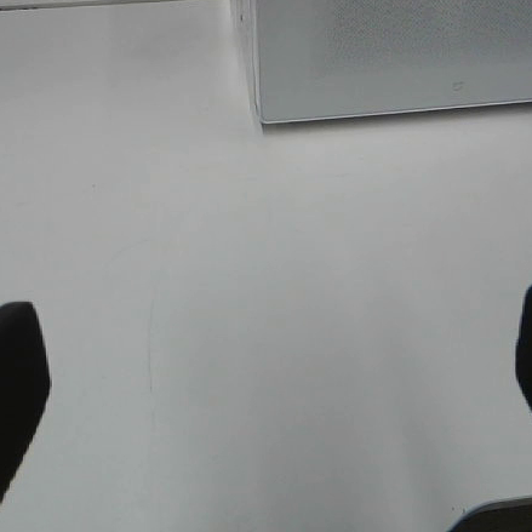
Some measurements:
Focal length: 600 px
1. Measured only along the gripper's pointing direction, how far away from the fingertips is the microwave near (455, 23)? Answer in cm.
40.3 centimetres along the approach axis.
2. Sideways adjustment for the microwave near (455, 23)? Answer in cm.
Looks like 14.3 centimetres to the right.
